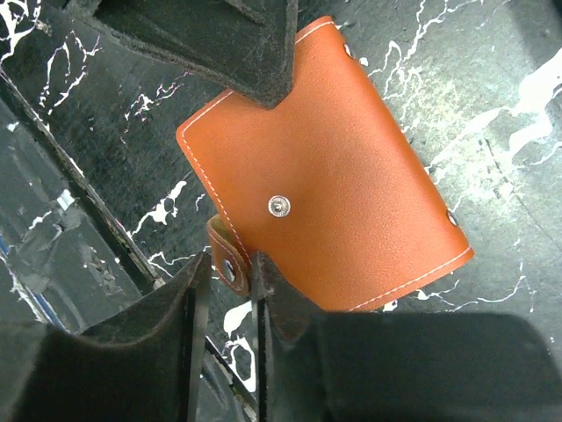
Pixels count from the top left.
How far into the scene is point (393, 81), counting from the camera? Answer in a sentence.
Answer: The photo places point (393, 81) at a depth of 0.152 metres.
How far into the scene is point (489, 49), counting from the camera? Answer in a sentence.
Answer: The photo places point (489, 49) at a depth of 0.144 metres.
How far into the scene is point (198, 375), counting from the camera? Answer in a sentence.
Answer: The photo places point (198, 375) at a depth of 0.108 metres.
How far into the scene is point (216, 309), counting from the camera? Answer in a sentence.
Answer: The photo places point (216, 309) at a depth of 0.186 metres.
